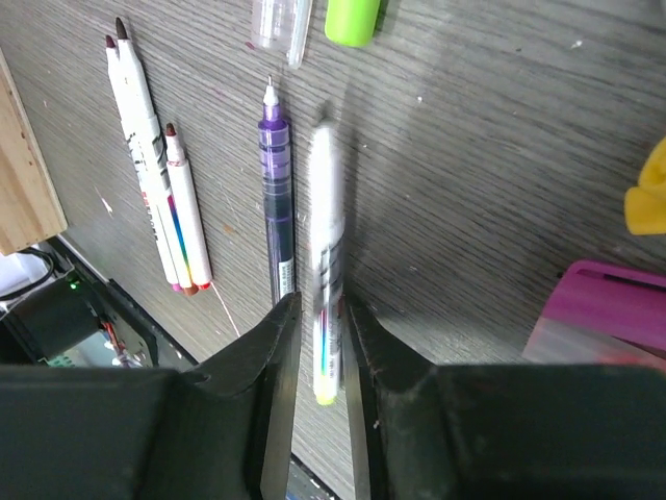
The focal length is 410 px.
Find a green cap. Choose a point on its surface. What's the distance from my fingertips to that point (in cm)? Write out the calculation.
Where the fingertips would meet: at (321, 303), depth ≈ 14.9 cm
Green cap: at (350, 18), depth ≈ 8.6 cm
Forward = object depth − fingertip depth = 8.6 − 14.9 = -6.3 cm
Right of the fingertips ≈ 0.7 cm
Down from the fingertips ≈ -6.8 cm
Distance = √(forward² + right² + down²) = √((-6.3)² + 0.7² + (-6.8)²) = 9.3 cm
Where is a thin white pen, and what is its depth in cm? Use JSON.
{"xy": [325, 169], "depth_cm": 11.8}
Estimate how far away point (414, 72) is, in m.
0.093
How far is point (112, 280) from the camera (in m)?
0.360
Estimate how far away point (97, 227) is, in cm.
30.5
